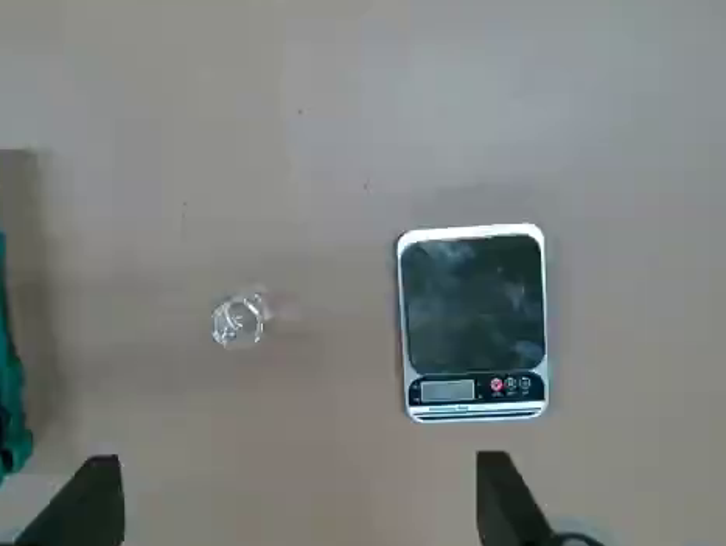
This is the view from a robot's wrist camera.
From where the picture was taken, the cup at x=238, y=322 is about 64 cm away.
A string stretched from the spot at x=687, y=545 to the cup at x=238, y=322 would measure 54 cm.
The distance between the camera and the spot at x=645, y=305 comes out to 64 cm.
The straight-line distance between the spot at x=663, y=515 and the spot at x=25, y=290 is 74 cm.
